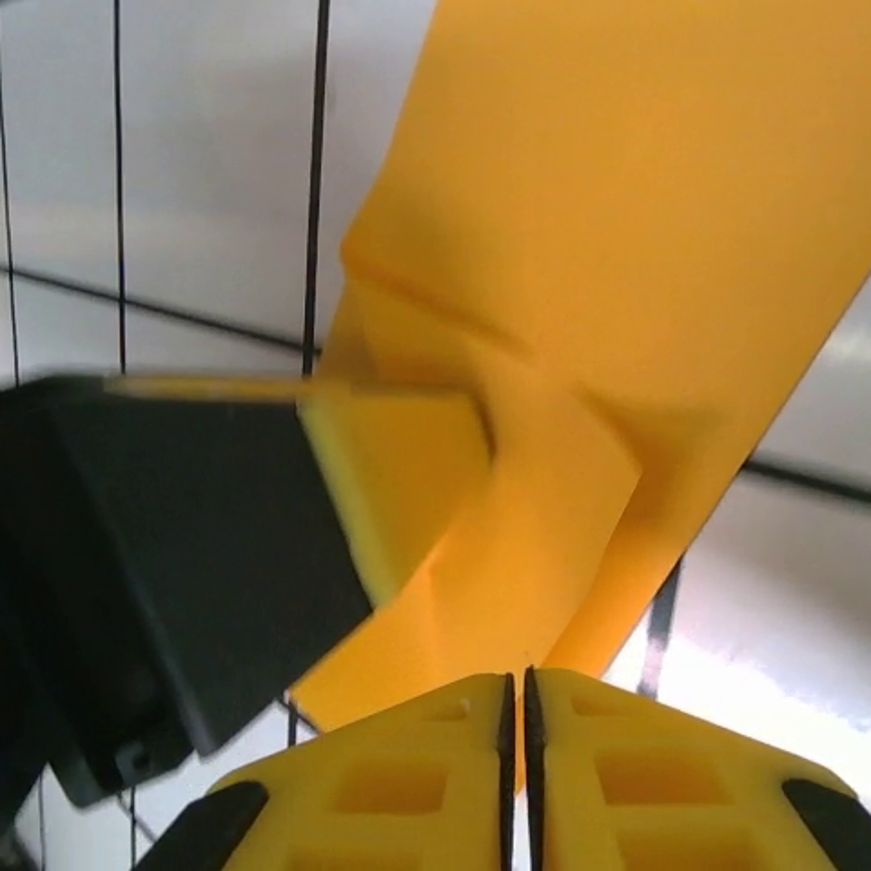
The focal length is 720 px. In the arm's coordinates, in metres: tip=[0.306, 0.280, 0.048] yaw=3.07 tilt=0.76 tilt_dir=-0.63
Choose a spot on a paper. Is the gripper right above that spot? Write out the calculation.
Paper: at (690, 238)
Going straight down, the gripper lands at: (658, 628)
Gap right in the picture ≈ 0.006 m
Gap up in the picture ≈ 0.064 m
Picture right, in the arm's axes = (cos(yaw), sin(yaw)) = (cos(3.07), sin(3.07)) = (-0.997, 0.072)
Picture up, in the arm's axes = (-sin(yaw), cos(yaw)) = (-0.072, -0.997)
Move = gap right × picture right + gap up × picture up = 0.006 × (-0.997, 0.072) + 0.064 × (-0.072, -0.997) = (-0.011, -0.063) m
New position = tip + move = (0.306, 0.280) + (-0.011, -0.063) = (0.295, 0.217) m
Length of the move = √((-0.011)² + (-0.063)²) = 0.064 m
Lined up (within 0.02 m)? 0.064 ≥ 0.02, so no
